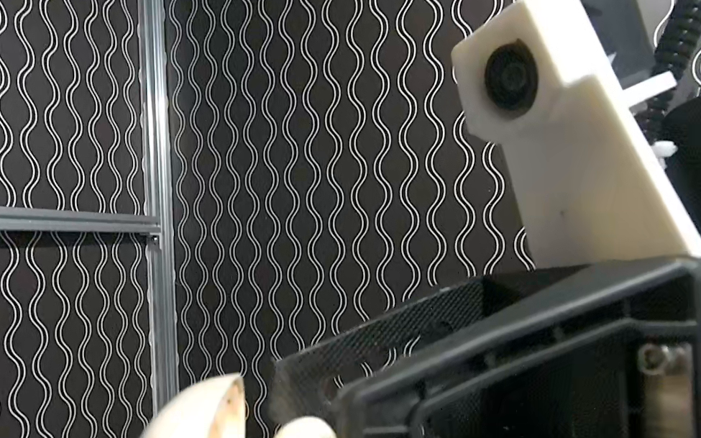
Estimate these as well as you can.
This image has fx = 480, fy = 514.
(1) What depth does the camera see the surface at column 410, row 215 at? Measure in centimetres.
Solution: 77.2 cm
(2) Tell me whether the surface at column 659, row 354 is closer to the camera than the surface at column 131, row 26. Yes or no?
Solution: yes
(3) Need the farther of the surface at column 99, row 211 and the surface at column 55, row 417 from the camera.
Solution: the surface at column 99, row 211
(4) For this image, determine the depth of the surface at column 106, row 156. Measure in centimetres.
Solution: 84.6 cm
(5) Estimate the distance from the camera to the surface at column 433, row 140. Measure in centimetres.
Solution: 76.2 cm
(6) Between the surface at column 131, row 26 and the surface at column 55, row 417, how far is it? Measure in centimetres.
Solution: 67.3 cm
